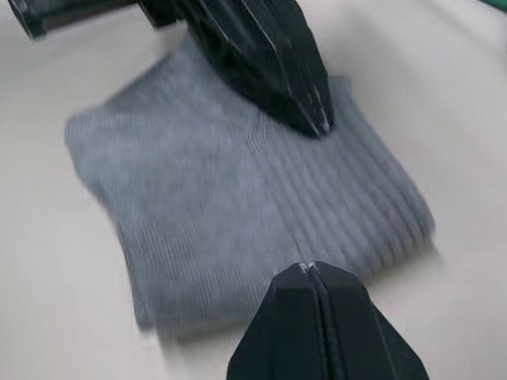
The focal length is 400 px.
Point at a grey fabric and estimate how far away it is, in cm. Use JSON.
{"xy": [218, 197], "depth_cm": 13.2}
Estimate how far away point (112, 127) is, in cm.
15.6
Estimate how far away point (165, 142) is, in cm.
14.7
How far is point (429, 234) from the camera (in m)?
0.121
